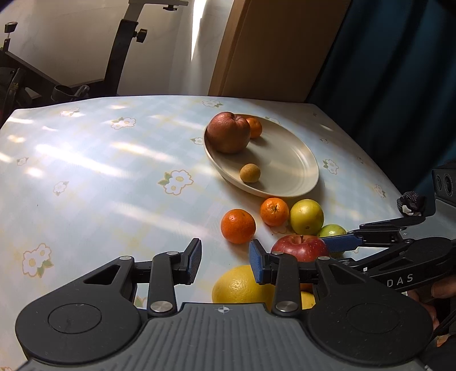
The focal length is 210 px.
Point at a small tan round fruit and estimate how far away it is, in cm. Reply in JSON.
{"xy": [250, 173], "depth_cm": 27.4}
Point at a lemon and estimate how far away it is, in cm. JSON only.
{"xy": [236, 286], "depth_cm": 14.6}
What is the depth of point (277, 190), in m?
0.290
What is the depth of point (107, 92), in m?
0.613
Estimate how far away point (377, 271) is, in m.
0.104
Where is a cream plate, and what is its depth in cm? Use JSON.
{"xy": [287, 164], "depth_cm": 33.5}
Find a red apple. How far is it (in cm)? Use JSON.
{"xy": [228, 130], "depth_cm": 28.1}
